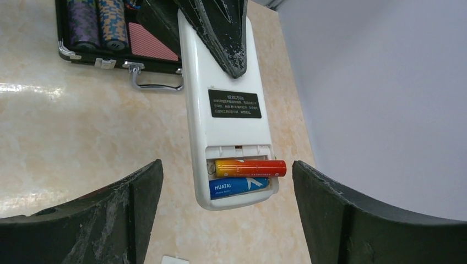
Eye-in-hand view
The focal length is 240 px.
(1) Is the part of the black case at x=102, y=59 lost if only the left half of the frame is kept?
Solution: no
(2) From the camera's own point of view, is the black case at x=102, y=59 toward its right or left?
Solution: left
